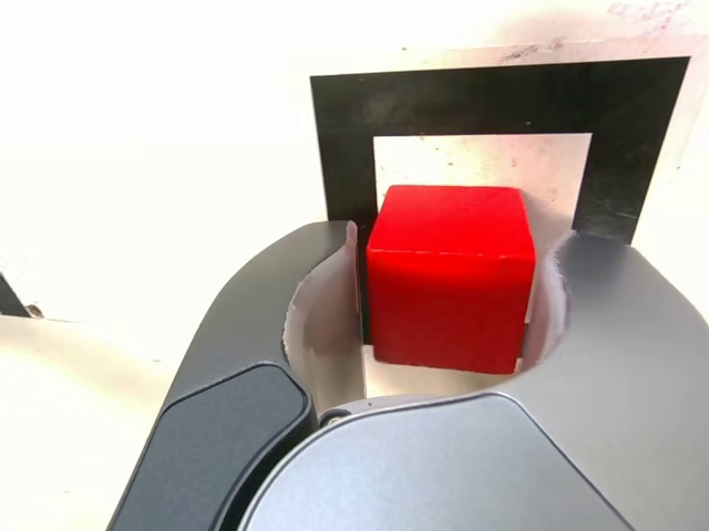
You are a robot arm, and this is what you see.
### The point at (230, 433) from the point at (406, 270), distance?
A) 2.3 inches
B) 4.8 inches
A)

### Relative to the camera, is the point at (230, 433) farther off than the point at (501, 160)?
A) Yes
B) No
B)

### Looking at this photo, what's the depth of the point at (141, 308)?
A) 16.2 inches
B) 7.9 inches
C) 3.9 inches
B)

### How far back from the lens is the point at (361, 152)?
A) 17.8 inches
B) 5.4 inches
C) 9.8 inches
B)

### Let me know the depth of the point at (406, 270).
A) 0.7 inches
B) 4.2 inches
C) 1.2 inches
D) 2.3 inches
B)

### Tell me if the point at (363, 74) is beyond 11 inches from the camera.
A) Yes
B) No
B)

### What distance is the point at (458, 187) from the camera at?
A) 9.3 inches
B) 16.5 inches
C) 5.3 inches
C)

